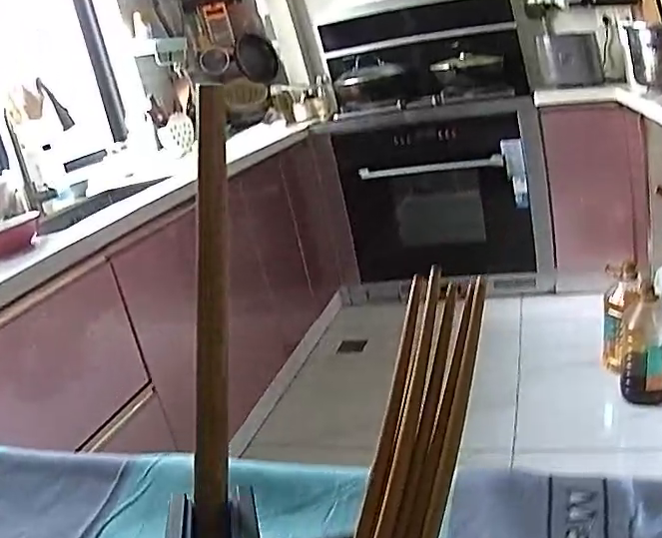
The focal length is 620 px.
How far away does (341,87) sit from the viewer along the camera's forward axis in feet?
8.175

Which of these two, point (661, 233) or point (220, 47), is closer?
point (661, 233)

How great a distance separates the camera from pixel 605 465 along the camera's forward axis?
139.6cm

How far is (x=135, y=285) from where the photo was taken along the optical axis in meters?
1.295

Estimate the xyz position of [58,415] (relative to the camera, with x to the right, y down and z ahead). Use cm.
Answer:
(-49.1, 26.2, 101.1)

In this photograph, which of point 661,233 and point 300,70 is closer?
point 661,233

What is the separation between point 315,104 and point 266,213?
878 millimetres

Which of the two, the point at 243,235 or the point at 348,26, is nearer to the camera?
the point at 243,235

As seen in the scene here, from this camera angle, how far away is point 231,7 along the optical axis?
2.769 m

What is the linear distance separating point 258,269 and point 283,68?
1.372m

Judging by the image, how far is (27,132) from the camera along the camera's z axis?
1562 millimetres

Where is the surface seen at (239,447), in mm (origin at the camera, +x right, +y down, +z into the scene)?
(-258, 513, 1699)

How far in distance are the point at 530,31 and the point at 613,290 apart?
1314 millimetres

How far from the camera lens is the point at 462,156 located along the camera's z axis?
229.3 cm

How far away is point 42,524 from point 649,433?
60.81 inches

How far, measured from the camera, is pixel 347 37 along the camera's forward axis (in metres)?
2.662

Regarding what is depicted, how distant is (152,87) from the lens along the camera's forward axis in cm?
237.3

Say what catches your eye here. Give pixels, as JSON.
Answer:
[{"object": "light chopstick", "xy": [209, 289]}]
